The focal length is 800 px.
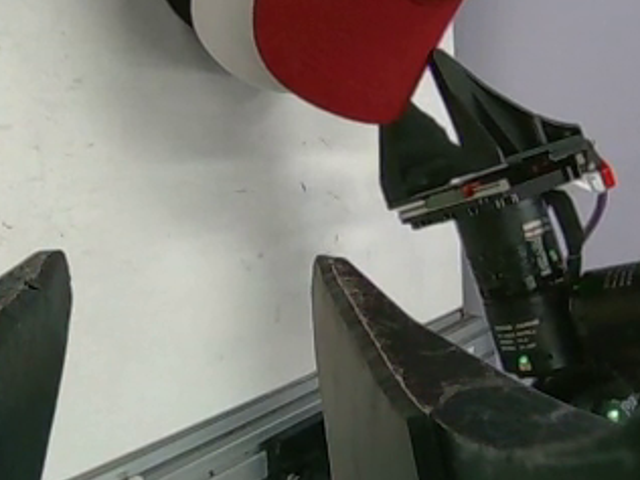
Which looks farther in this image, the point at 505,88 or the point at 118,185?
the point at 505,88

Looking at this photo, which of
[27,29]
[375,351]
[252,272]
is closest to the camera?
[375,351]

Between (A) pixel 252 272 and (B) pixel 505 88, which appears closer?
(A) pixel 252 272

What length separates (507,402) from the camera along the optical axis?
0.272 feet

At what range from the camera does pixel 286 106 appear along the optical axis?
61.7 cm

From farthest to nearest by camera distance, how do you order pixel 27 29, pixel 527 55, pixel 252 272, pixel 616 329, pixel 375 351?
pixel 527 55
pixel 252 272
pixel 616 329
pixel 27 29
pixel 375 351

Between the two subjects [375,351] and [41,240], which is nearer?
[375,351]

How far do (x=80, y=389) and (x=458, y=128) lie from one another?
276 millimetres

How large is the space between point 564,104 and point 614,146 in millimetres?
65

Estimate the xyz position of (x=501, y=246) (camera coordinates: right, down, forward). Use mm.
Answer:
(108, 3, 499)

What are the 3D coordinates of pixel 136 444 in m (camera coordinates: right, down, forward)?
(-0.118, 0.132, 0.511)

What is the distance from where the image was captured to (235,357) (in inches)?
23.03

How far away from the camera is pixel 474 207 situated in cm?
48.9

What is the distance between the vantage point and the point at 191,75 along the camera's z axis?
532mm

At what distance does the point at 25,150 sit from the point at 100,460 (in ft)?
0.646

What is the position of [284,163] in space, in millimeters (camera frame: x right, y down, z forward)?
(-28, -60, 619)

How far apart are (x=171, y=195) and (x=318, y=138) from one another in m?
0.174

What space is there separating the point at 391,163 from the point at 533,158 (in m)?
0.088

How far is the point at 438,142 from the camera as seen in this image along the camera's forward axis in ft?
1.689

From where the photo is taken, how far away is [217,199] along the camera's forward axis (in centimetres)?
56.1

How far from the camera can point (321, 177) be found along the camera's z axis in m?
0.662

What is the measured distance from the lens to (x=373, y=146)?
72.5 centimetres

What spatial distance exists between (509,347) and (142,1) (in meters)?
0.315
